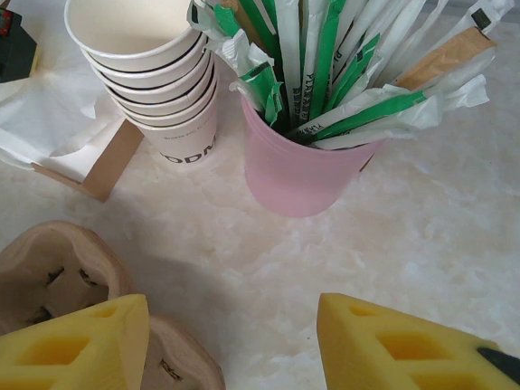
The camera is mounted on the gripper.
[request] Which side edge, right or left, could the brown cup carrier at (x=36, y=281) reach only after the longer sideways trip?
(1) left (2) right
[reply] (2)
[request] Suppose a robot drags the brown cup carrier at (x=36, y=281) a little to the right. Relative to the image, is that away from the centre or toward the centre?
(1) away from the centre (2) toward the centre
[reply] (2)
